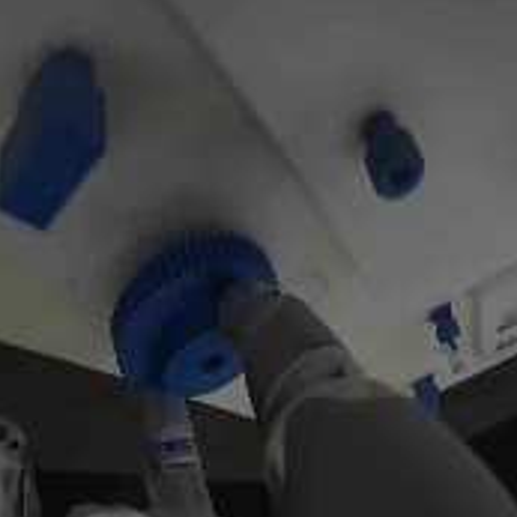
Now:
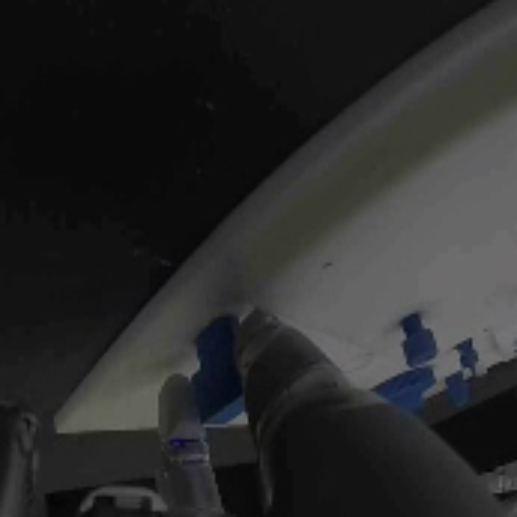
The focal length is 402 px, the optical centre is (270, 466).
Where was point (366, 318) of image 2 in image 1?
[300, 83]
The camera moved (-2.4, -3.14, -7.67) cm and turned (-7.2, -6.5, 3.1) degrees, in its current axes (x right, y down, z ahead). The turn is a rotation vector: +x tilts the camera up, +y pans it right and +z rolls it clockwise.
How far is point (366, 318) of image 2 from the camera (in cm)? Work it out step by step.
Match in image 1: (300, 83)
Lens distortion: too large to triangulate
Depth ≈ 13.7 cm
